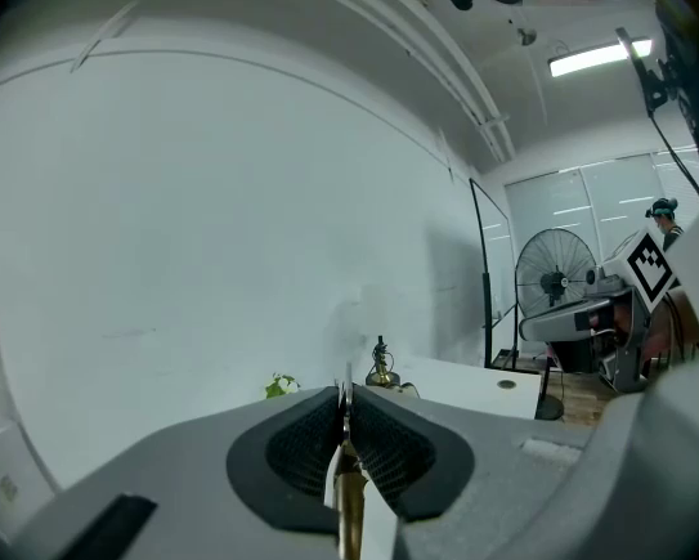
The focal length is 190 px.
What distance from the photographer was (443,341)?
1.198 m

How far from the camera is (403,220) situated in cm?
103.3

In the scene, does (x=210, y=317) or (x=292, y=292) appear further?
(x=292, y=292)

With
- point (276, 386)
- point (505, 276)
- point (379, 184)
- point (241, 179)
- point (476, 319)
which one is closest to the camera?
point (276, 386)

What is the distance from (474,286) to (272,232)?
1.771m

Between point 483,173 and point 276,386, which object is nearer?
point 276,386

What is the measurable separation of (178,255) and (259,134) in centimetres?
51.7

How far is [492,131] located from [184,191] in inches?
111.55

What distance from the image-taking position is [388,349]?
0.869 m

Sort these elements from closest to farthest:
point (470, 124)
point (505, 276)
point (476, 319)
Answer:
point (505, 276) → point (476, 319) → point (470, 124)

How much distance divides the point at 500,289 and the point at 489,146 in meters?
2.003

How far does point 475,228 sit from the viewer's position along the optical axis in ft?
6.081

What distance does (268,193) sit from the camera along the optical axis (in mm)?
600

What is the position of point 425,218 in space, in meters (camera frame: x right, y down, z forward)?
(0.492, -0.403, 1.187)

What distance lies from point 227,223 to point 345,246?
17.18 inches

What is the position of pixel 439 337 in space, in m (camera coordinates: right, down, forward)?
(0.586, 0.375, 1.167)

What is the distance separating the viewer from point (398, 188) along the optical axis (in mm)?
1039

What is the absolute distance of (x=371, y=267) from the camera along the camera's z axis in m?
0.850

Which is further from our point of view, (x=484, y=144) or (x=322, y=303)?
(x=484, y=144)

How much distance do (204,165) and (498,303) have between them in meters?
1.592

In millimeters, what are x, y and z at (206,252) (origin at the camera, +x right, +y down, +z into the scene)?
(-403, -79, 474)

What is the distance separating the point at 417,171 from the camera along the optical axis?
120.8cm

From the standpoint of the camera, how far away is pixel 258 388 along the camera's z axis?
1.693 ft
